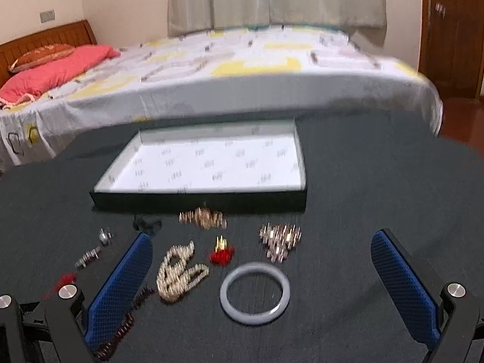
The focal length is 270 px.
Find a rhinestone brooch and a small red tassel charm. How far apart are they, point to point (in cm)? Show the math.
Rhinestone brooch: at (280, 238), depth ≈ 29.3 cm
Small red tassel charm: at (222, 253), depth ≈ 28.5 cm
Gap across the image ≈ 6.7 cm
Depth gap = 29.3 - 28.5 = 0.8 cm
Straight-line distance = √(gap across the image² + depth gap²) = √(6.7² + 0.8²) = 6.7 cm
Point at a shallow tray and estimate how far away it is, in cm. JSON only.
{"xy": [196, 194], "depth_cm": 33.9}
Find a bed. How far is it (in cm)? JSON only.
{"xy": [213, 75], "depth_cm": 69.9}
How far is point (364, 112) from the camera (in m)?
0.620
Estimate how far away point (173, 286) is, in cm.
24.3
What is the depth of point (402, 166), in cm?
40.4
